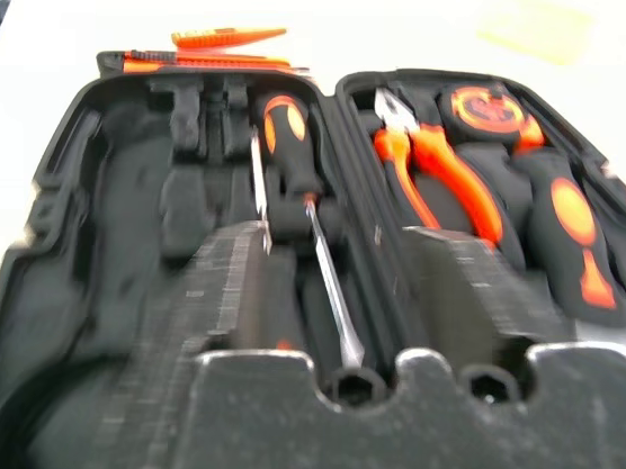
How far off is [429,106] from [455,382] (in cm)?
25.5

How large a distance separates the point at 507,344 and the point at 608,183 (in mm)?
211

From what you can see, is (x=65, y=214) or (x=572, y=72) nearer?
(x=65, y=214)

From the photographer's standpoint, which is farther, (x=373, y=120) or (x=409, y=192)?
(x=373, y=120)

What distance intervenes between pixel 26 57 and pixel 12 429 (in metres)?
0.29

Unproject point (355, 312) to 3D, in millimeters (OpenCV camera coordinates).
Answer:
(17, 31, 179)

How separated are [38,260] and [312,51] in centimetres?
28.6

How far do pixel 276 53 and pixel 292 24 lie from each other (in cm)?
6.6

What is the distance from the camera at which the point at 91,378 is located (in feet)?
0.49

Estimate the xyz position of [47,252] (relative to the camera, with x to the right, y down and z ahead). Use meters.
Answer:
(-0.103, 0.007, 0.171)

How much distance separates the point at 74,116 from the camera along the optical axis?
230 mm

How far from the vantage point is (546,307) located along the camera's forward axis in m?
0.08

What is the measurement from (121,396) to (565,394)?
58mm

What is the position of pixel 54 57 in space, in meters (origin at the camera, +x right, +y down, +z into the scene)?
(-0.193, -0.132, 0.327)

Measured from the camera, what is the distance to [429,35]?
43.0 centimetres

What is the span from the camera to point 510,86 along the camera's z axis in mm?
304

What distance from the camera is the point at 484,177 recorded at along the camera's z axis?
23.3 centimetres

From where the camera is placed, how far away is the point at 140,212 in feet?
0.71

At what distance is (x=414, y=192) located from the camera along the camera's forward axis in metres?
0.23

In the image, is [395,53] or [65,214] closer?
[65,214]

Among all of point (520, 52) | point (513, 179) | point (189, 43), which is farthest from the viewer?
point (520, 52)

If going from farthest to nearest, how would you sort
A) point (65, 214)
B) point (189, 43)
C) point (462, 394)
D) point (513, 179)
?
point (189, 43) > point (513, 179) > point (65, 214) > point (462, 394)

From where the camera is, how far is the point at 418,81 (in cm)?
30.4
